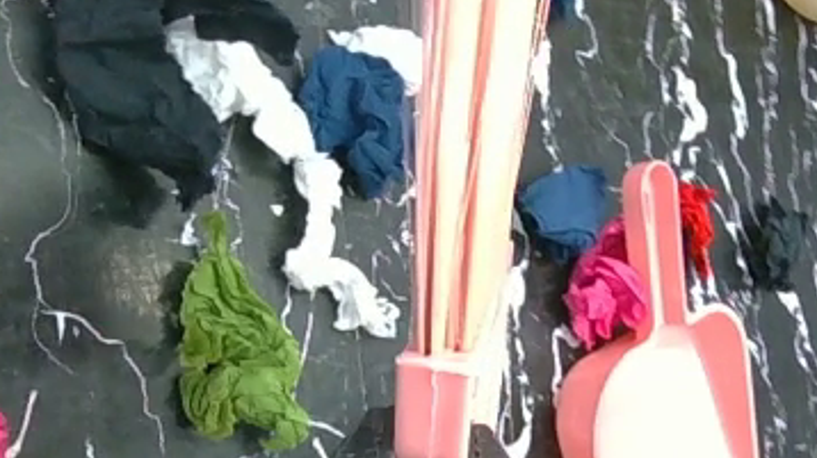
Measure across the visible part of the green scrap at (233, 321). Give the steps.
Real size ≈ 7.0 cm
Edge pixels: (218, 212), (247, 422)
Size in the image = √((247 − 218)² + (422 − 212)²) = 212 px
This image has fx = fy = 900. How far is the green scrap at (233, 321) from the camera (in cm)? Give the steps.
Depth = focal length × real size ÷ size in the image = 900 × 7.0 ÷ 212 = 29.7 cm
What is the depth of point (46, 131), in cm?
27.4
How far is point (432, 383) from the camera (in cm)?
11.8
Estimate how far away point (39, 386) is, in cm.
26.6
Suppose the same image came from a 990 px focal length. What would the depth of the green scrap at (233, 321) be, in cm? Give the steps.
Depth = focal length × real size ÷ size in the image = 990 × 7.0 ÷ 212 = 32.7 cm
